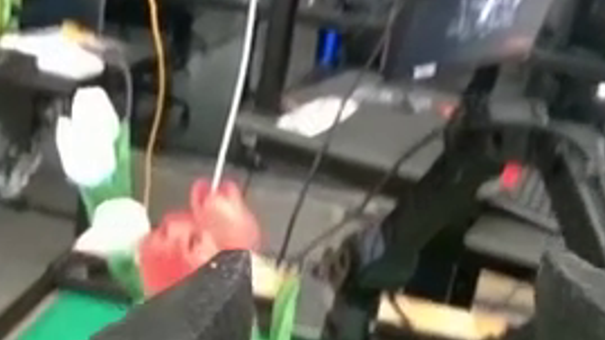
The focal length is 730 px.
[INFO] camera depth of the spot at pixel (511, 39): 1.4 meters
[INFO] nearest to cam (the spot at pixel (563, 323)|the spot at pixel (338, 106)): The spot at pixel (563, 323)
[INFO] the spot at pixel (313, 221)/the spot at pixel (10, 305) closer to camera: The spot at pixel (10, 305)
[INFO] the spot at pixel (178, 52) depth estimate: 3.8 meters
